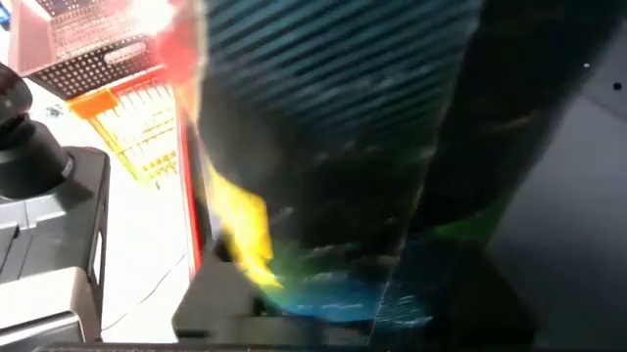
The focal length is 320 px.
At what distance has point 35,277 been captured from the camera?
1.085 feet

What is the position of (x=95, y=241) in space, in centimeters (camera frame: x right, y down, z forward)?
(-25.1, 7.7, 37.6)

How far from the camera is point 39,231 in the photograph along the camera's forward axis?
380 millimetres

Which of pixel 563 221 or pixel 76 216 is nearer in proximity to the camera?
pixel 563 221

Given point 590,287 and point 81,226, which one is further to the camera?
point 81,226

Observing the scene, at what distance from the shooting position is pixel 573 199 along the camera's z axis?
21.2 centimetres

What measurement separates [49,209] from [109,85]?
1.145 ft

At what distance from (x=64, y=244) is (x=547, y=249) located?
1.507ft

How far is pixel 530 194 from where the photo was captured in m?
0.222

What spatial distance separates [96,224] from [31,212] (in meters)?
0.078

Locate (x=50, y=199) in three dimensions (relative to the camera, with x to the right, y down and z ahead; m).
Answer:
(-0.322, 0.031, 0.398)

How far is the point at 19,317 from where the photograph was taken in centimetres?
30.0

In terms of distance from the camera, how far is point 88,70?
0.619 metres

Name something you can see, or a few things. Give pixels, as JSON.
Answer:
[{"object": "red cart", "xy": [128, 88]}]

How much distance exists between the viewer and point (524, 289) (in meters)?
0.183

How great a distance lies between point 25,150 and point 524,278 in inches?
19.84

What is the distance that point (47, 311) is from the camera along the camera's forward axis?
306 millimetres
